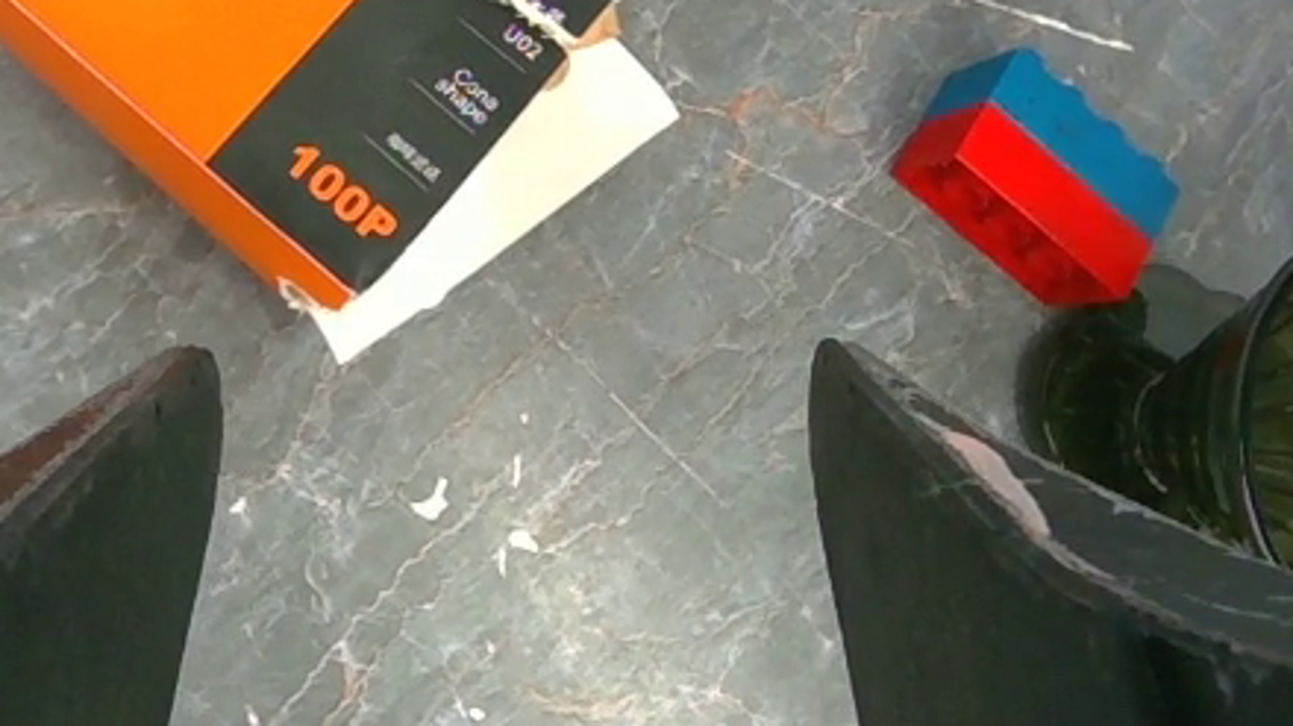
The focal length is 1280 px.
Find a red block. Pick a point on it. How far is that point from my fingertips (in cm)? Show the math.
Where the fingertips would meet: at (508, 378), depth ≈ 14.9 cm
Red block: at (977, 169), depth ≈ 33.1 cm
Forward = object depth - fingertip depth = 33.1 - 14.9 = 18.2 cm
Right of the fingertips ≈ 11.9 cm
Down from the fingertips ≈ -3.2 cm
Distance = sqrt(forward^2 + right^2 + down^2) = sqrt(18.2^2 + 11.9^2 + (-3.2)^2) = 22.0 cm
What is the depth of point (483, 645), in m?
0.31
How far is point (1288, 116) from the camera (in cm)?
40.6
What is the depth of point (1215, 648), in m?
0.07
